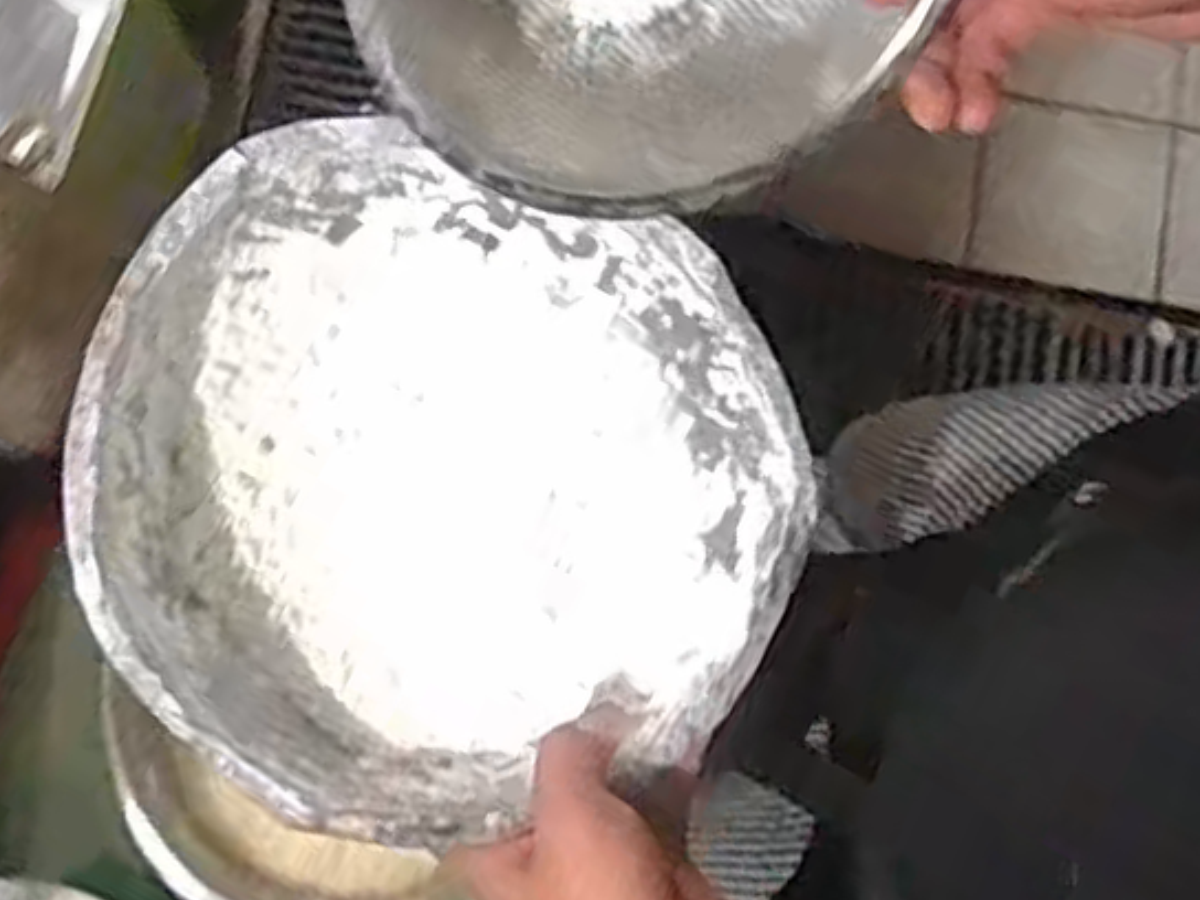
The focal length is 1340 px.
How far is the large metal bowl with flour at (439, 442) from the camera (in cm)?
51.5
